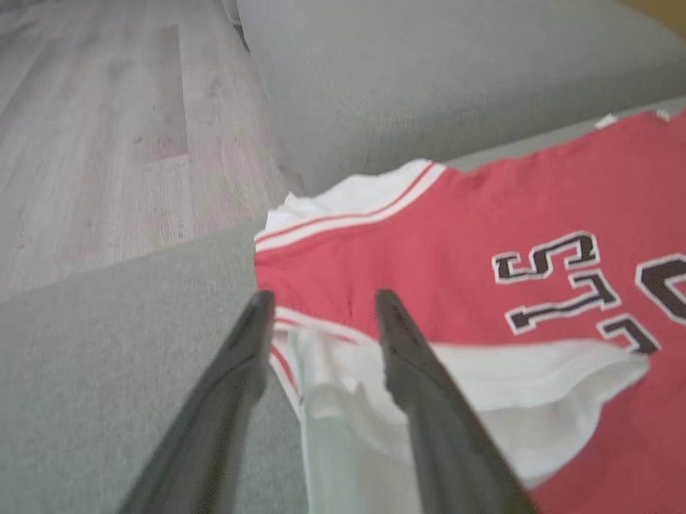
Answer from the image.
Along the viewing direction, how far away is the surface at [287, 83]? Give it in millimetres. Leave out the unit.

627

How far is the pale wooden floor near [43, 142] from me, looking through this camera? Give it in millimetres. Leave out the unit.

1082

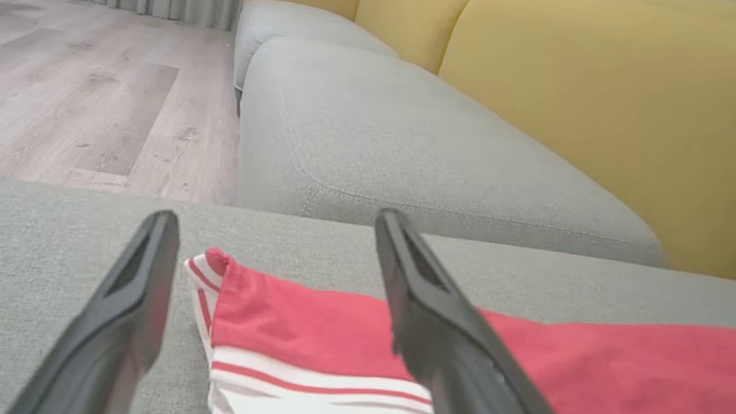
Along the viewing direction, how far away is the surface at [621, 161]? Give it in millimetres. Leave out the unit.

942

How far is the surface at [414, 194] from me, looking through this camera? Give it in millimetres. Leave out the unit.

647

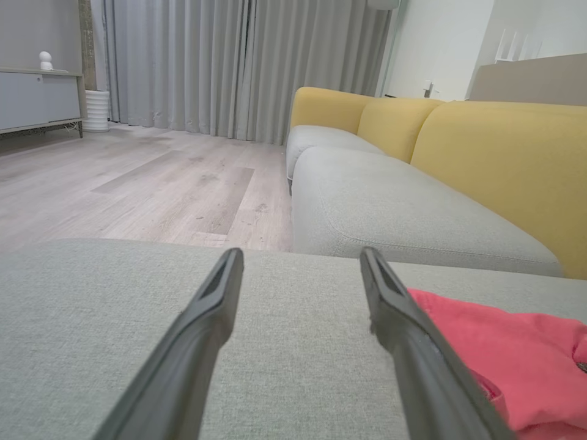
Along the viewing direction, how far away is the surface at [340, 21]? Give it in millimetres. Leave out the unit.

3222

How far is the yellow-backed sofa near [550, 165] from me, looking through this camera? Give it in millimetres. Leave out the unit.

757

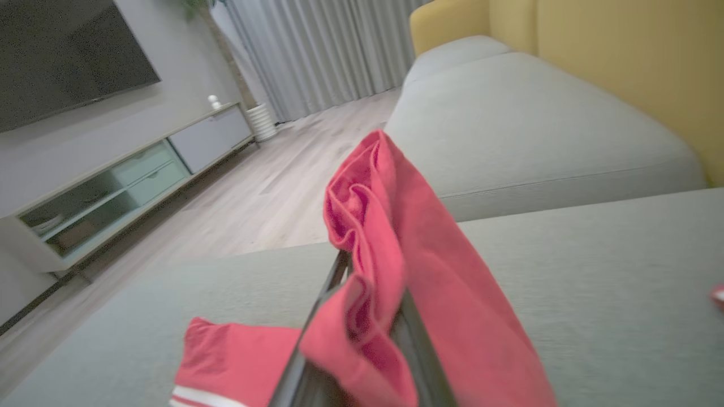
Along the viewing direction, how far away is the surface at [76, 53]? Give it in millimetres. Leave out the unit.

1741

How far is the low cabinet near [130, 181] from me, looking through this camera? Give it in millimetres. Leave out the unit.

1758

